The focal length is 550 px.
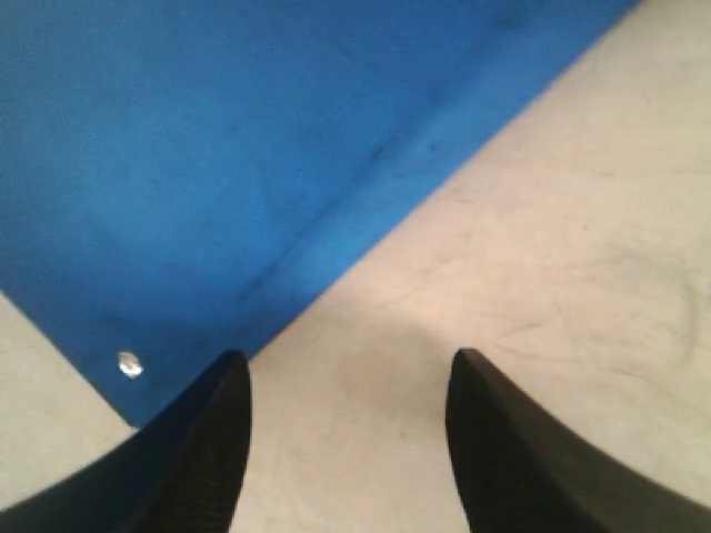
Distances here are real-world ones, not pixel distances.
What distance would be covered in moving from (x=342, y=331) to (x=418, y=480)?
0.131 ft

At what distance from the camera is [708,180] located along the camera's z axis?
3.90 inches

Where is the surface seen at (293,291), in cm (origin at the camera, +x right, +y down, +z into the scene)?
(-1.6, 1.3, 15.0)

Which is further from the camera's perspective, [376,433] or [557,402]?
[376,433]

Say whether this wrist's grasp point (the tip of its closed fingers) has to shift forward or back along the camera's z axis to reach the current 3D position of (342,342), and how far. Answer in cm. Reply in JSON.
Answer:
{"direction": "forward", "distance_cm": 2.3}

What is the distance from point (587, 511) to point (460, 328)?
0.062 meters

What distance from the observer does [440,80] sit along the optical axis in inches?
4.81

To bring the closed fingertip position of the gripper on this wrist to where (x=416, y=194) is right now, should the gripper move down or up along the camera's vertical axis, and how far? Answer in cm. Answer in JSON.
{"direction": "up", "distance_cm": 4.4}

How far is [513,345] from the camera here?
118 mm

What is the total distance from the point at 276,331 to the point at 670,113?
0.357 feet

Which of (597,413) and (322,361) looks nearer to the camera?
(597,413)

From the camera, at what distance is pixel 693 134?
0.329 feet

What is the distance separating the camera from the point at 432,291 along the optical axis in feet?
0.422

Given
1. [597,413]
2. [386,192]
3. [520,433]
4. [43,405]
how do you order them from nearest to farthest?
[520,433], [597,413], [386,192], [43,405]

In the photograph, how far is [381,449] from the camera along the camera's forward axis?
5.38 inches

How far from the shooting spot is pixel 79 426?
0.210 meters

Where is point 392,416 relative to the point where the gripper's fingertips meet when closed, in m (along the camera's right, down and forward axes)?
(0.010, 0.011, 0.015)

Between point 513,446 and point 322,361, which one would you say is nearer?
point 513,446

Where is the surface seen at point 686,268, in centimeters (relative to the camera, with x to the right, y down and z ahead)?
(6.1, 0.4, 10.1)

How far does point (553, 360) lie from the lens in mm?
114

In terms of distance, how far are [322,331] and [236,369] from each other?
0.042 meters

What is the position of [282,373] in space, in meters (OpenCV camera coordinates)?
(-0.020, 0.037, 0.155)

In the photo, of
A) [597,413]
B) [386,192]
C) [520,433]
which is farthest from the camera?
[386,192]

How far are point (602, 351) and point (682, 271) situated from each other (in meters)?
0.021

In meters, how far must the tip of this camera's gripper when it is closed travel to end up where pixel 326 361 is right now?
0.027

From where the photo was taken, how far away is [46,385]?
22.3 centimetres

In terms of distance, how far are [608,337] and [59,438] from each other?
0.681ft
